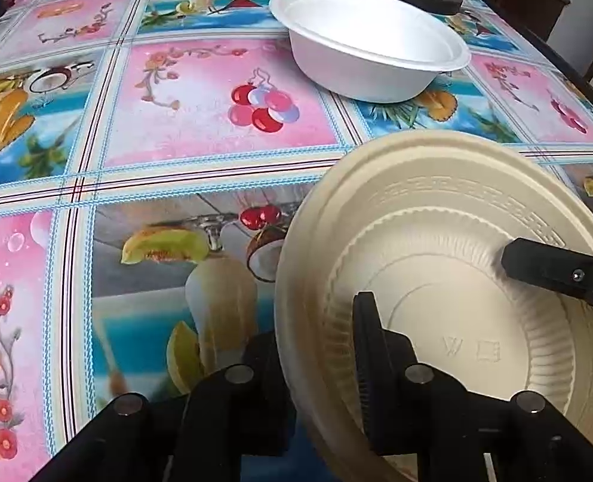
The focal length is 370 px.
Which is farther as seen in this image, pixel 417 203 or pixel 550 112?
pixel 550 112

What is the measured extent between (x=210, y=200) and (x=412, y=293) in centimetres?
9.5

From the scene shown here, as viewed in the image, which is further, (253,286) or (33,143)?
(33,143)

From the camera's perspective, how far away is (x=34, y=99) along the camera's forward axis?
18.5cm

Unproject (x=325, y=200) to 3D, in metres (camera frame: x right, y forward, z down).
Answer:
(0.009, 0.110, -0.012)

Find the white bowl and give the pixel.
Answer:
(374, 50)

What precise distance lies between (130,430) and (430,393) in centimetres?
6.4

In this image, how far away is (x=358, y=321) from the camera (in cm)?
10.5

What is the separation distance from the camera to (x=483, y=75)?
0.272 metres

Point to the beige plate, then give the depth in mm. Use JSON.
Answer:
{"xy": [464, 270], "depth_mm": 152}

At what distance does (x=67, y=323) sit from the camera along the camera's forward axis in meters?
0.120

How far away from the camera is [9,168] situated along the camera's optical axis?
0.154 meters

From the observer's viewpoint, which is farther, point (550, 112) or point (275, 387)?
point (550, 112)

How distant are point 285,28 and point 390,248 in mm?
213

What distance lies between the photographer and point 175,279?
13.8 cm

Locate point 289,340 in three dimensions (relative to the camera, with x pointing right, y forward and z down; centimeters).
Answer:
(-0.2, 8.5, 2.4)

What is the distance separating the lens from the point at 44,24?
0.245 meters

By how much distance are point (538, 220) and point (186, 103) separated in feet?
0.633

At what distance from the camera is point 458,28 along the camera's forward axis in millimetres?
332
